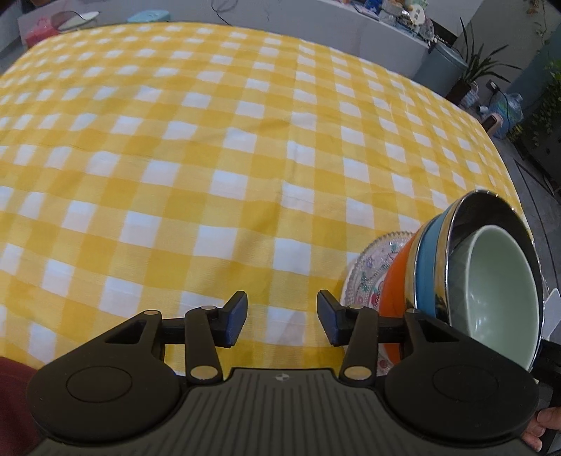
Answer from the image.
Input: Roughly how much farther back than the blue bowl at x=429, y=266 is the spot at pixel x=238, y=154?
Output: 12.9 centimeters
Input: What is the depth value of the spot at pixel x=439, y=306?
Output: 9.6 centimeters
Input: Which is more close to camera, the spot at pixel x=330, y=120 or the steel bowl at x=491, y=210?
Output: The steel bowl at x=491, y=210
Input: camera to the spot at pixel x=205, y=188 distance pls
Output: 21.2 centimeters
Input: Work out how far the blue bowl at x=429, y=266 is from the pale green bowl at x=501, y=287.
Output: 8.6 centimeters
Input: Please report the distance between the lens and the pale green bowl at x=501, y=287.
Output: 12.8 centimeters
